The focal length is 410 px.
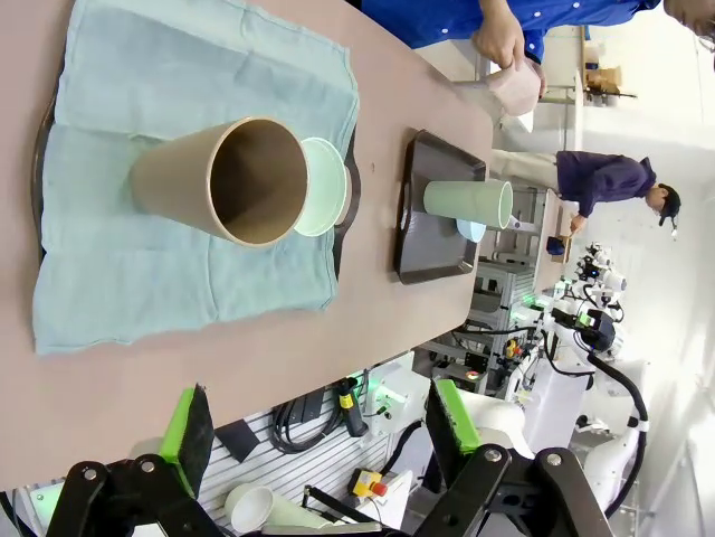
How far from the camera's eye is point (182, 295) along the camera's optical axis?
38.6cm

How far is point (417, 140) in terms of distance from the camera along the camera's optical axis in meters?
0.69

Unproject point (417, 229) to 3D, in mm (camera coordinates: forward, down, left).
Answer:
(786, -93, -134)

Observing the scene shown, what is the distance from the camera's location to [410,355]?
1194 millimetres

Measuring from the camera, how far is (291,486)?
86.0 centimetres

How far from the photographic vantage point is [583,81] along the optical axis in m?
3.40

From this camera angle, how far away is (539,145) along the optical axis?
3.58 meters

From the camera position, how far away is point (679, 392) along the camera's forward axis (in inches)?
119.67

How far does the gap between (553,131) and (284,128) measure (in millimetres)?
4021

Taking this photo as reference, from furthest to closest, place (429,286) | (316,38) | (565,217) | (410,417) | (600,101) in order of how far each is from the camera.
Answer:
(600,101)
(565,217)
(410,417)
(429,286)
(316,38)

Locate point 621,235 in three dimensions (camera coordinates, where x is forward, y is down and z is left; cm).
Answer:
(357.2, -43.8, -285.6)

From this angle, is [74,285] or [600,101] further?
[600,101]

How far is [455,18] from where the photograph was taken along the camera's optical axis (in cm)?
64.7

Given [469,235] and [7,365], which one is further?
[469,235]

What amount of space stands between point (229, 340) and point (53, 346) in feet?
0.73

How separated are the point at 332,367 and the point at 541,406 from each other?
7.391 feet

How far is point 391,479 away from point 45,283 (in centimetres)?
119.9
